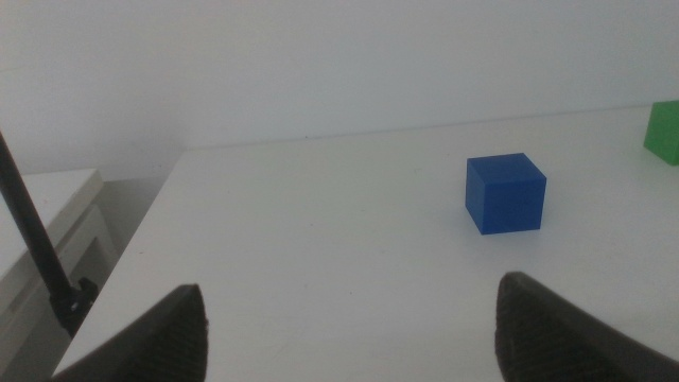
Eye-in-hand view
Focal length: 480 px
Q1. If air were blown at the blue cube at (x=505, y=179) from the photo's middle outward, which way would the blue cube at (x=505, y=179) be pushed, right or left?
A1. right

Q2. Turning the picture 90 degrees anticlockwise into portrait, which half would hold the green cube at (x=661, y=142), the bottom or top?
A2. top

Q3. Someone told to hand over the left one of the blue cube at (x=505, y=179) and the green cube at (x=661, y=142), as seen in this photo, gives the blue cube at (x=505, y=179). Was that wrong?
A3. no

